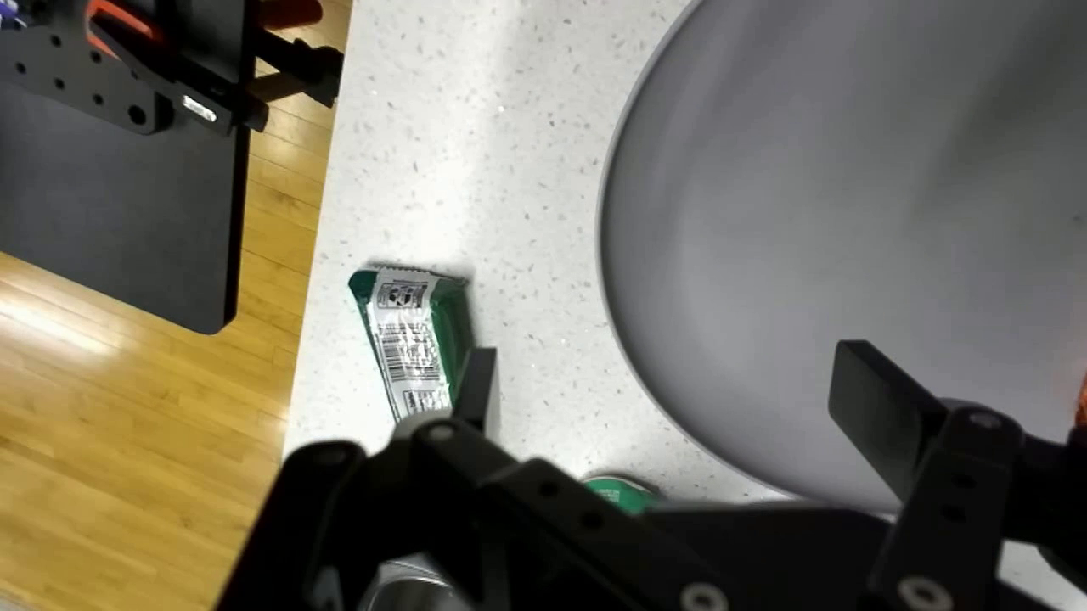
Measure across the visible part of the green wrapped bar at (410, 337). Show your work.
Real size: about 4.8 cm
Opposite edges: (374, 350), (469, 317)
Size in the image = sqrt((469 - 374)^2 + (350 - 317)^2) = 101 px
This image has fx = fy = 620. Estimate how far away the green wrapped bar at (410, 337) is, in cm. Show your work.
Distance = focal length * real size / size in the image = 620 * 4.8 / 101 = 29.5 cm
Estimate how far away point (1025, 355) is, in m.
0.255
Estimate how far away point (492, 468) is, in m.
0.101
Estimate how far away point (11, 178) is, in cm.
42.7
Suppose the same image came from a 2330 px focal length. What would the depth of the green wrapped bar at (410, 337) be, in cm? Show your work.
Distance = focal length * real size / size in the image = 2330 * 4.8 / 101 = 110.7 cm
